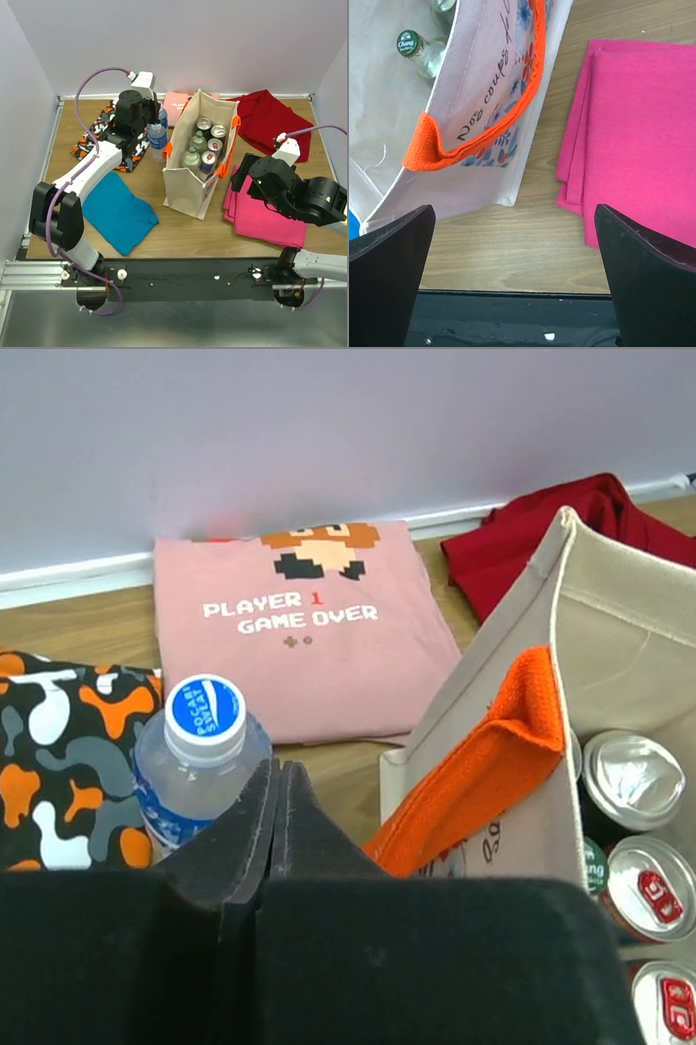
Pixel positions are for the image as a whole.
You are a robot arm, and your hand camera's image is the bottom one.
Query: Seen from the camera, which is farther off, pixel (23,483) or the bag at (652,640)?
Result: Pixel (23,483).
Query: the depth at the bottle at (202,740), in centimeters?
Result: The depth is 20.0 centimeters.
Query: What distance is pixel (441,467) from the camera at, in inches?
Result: That's 21.3 inches.
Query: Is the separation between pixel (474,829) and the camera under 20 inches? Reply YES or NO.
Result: YES.
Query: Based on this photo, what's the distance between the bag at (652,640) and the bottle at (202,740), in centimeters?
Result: Straight line: 18.8 centimeters.
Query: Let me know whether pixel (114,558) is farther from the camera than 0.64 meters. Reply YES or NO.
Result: NO.
